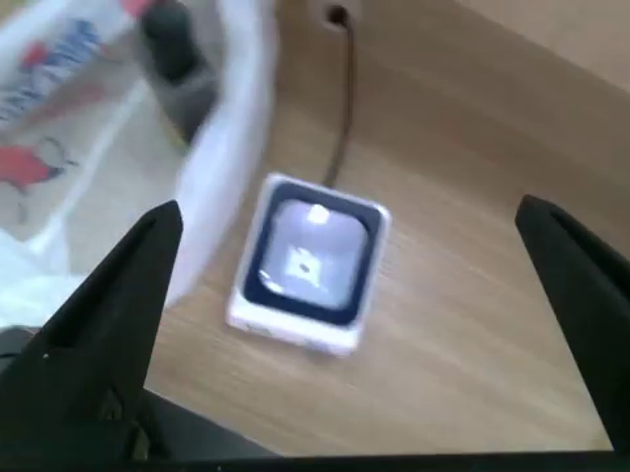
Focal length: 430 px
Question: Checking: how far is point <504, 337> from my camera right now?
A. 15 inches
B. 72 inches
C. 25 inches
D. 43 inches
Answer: A. 15 inches

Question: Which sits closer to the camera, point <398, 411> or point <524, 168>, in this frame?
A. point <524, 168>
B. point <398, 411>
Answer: B. point <398, 411>

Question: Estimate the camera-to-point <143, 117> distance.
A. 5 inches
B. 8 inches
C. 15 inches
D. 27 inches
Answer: C. 15 inches

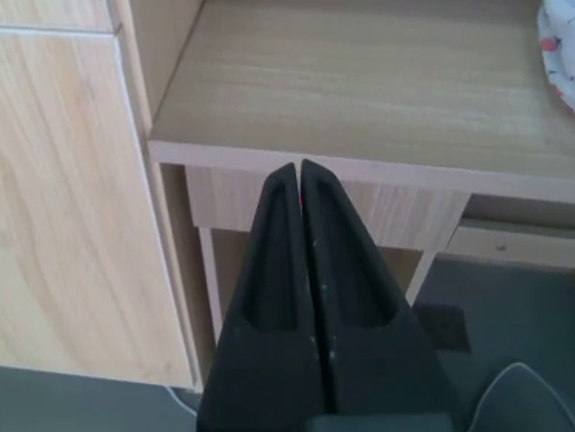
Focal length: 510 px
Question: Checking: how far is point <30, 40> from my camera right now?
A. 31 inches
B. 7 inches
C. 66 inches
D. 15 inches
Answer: D. 15 inches

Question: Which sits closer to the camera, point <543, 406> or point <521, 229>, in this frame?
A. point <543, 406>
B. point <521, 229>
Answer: B. point <521, 229>

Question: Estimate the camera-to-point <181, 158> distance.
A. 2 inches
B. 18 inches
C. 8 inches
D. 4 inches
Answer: B. 18 inches

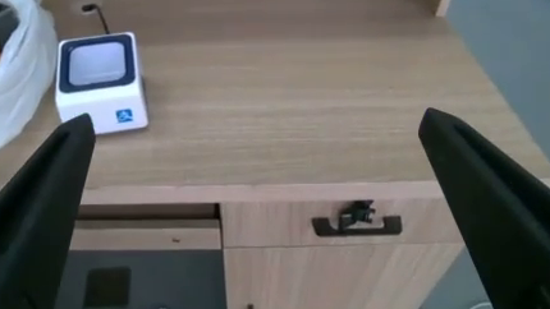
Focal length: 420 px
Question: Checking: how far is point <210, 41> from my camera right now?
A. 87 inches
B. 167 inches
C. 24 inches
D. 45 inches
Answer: C. 24 inches

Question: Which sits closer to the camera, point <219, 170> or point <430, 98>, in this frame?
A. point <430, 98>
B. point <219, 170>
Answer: B. point <219, 170>

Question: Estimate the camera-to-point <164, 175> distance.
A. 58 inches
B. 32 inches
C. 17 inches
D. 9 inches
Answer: C. 17 inches

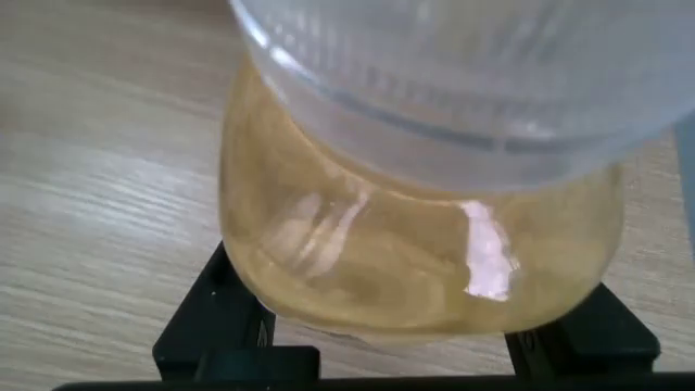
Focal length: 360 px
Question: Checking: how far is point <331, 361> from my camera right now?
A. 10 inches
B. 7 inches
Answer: B. 7 inches

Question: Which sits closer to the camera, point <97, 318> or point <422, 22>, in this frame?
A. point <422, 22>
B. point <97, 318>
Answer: B. point <97, 318>

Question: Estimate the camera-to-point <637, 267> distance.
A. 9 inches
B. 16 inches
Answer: A. 9 inches

